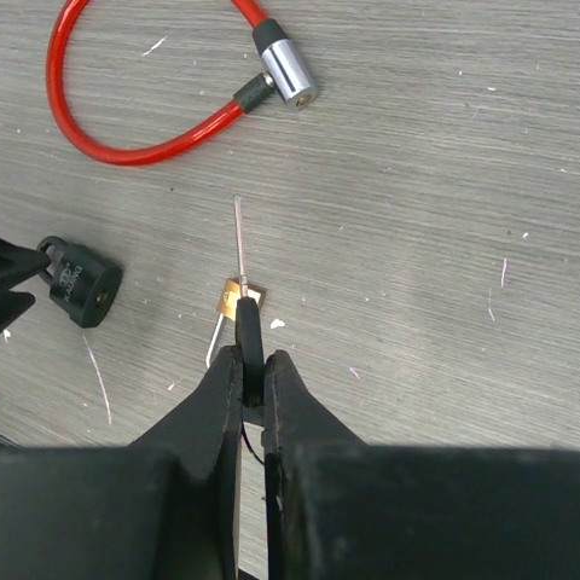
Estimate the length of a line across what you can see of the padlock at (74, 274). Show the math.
Actual size ≈ 5.3 cm
Opposite edges: (60, 305), (88, 248)
Apparent size = √((88 - 60)² + (305 - 248)²) = 64 px
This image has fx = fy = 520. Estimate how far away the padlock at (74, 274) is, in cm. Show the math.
Depth = focal length · actual size / apparent size = 520 · 5.3 / 64 = 43.1 cm
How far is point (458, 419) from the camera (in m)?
0.330
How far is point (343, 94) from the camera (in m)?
0.352
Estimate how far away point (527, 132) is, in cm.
30.7
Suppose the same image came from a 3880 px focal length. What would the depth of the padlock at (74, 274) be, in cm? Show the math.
Depth = focal length · actual size / apparent size = 3880 · 5.3 / 64 = 321.3 cm
